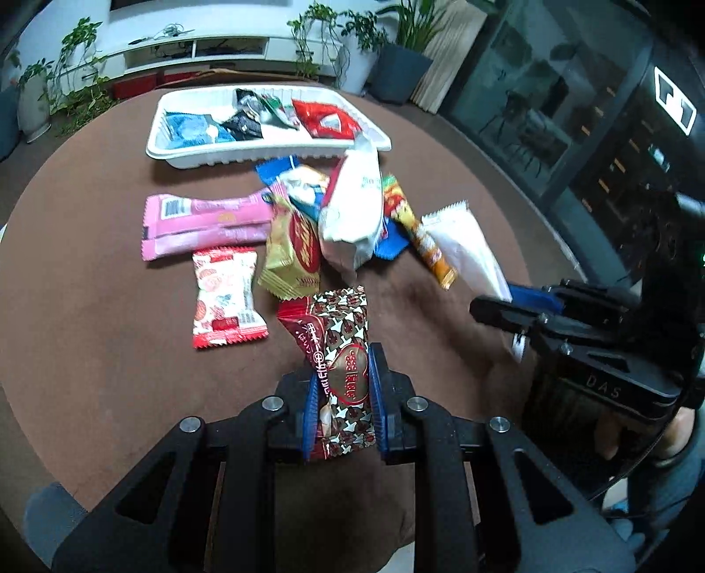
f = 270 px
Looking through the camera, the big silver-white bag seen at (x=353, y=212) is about 180mm away.
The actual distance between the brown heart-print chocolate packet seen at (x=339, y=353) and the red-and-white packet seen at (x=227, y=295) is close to 89mm.
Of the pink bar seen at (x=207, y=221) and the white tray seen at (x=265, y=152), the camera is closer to the pink bar.
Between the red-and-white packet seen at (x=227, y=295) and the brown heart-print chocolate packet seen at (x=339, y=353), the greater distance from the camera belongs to the red-and-white packet.
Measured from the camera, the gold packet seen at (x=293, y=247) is 157mm away.
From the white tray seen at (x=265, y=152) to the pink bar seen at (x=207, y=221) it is 110mm.
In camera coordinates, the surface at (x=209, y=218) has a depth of 165mm.
